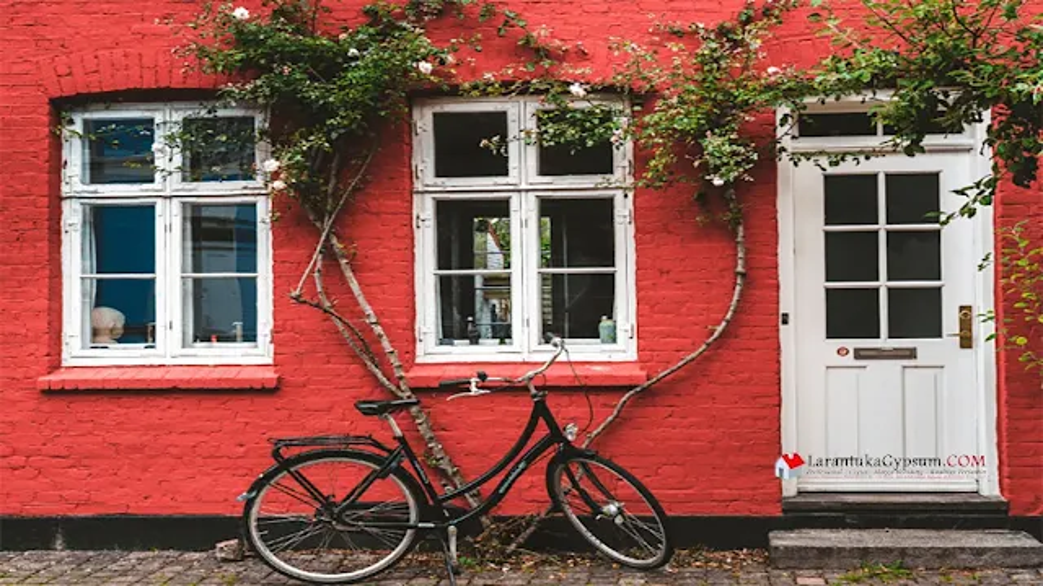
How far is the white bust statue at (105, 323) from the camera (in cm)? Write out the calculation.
Endpoints: (107, 306), (107, 345)
Physical span ≈ 25.0 cm
Apparent span = 345 − 306 = 39 px
Focal length ≈ 1080 px
Depth = focal length × physical span ÷ apparent span = 1080 × 25.0 ÷ 39 = 692.3 cm
